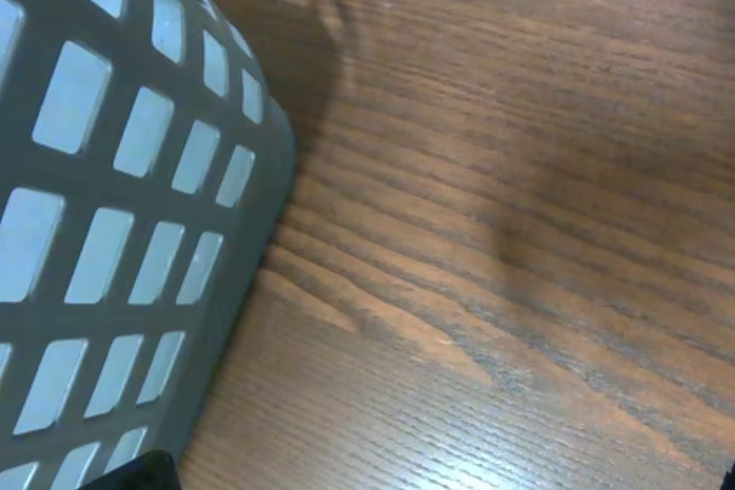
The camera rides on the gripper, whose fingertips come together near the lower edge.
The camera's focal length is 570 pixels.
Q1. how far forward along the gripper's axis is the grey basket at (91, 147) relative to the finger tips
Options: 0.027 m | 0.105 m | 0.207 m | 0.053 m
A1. 0.053 m

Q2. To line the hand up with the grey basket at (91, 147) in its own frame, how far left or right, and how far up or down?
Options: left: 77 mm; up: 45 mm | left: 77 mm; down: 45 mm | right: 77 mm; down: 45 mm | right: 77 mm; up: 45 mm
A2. left: 77 mm; up: 45 mm

